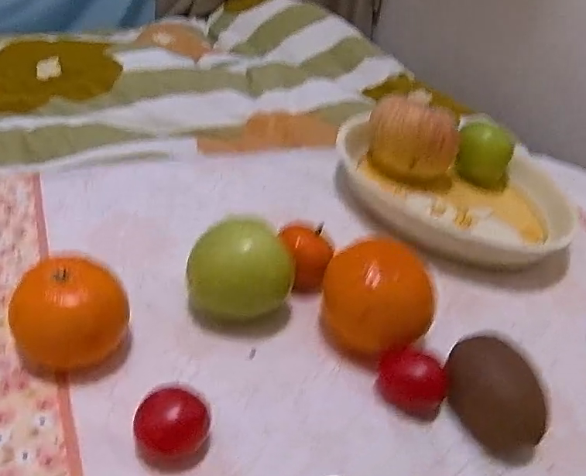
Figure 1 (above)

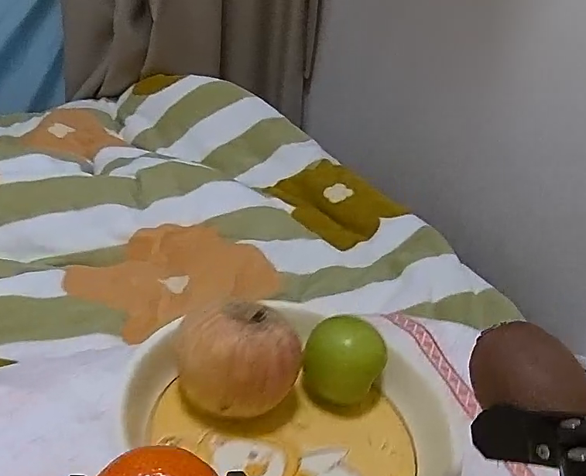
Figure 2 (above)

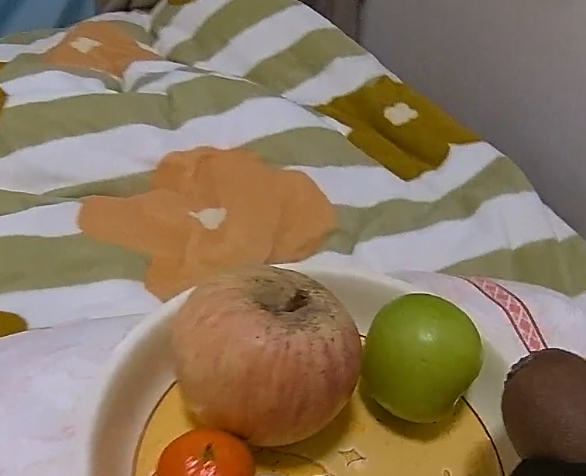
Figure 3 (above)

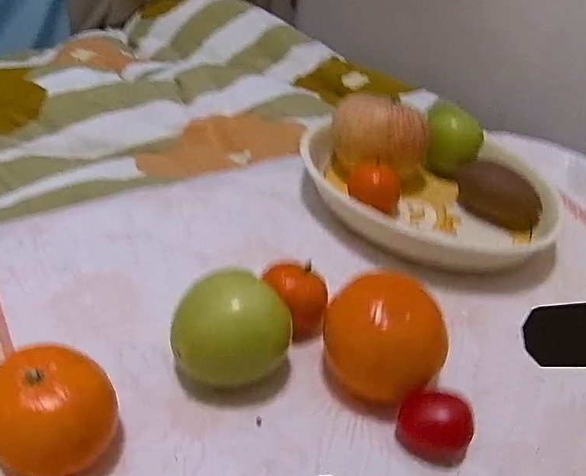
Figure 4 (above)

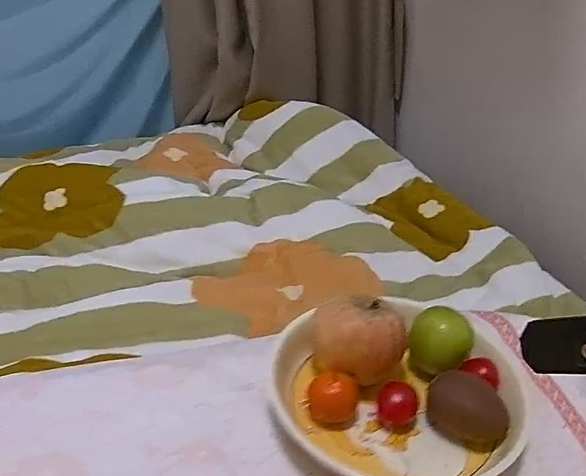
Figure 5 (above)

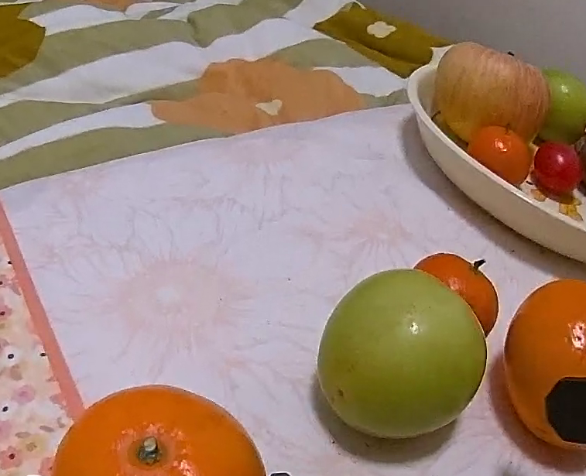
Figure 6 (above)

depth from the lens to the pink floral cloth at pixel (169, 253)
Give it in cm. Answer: approx. 24.1 centimetres
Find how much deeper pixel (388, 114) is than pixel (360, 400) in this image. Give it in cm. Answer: approx. 21.3 centimetres
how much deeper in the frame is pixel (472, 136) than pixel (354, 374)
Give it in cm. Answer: approx. 16.5 centimetres
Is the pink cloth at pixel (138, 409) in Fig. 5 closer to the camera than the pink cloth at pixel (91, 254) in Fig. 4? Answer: no
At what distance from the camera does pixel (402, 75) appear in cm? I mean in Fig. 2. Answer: approx. 123.8 centimetres
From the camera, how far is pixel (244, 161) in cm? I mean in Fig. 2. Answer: approx. 108.8 centimetres
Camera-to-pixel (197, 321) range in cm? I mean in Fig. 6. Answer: approx. 21.5 centimetres
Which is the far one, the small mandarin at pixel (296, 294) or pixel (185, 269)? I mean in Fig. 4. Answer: pixel (185, 269)
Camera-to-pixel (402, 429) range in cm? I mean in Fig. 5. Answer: approx. 39.3 centimetres
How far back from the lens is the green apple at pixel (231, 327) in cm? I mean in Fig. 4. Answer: approx. 24.5 centimetres
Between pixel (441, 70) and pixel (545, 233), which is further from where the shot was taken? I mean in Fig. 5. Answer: pixel (441, 70)
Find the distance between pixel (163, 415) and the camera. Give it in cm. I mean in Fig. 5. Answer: approx. 39.2 centimetres
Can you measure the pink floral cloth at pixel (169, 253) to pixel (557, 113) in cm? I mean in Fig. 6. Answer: approx. 28.0 centimetres
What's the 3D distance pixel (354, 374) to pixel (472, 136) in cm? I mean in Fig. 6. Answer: approx. 21.4 centimetres
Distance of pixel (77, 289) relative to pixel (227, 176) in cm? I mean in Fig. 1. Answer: approx. 20.0 centimetres
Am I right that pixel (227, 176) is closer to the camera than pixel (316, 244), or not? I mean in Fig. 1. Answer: no
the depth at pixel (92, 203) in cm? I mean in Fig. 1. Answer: approx. 37.6 centimetres
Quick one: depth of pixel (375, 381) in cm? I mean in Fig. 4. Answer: approx. 25.0 centimetres
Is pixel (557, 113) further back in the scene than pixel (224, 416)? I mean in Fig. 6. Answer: yes
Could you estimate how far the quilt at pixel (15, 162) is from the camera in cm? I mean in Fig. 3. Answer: approx. 65.4 centimetres
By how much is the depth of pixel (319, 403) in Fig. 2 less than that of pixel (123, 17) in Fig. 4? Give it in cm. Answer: 93.5 centimetres
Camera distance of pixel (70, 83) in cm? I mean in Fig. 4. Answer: approx. 87.7 centimetres
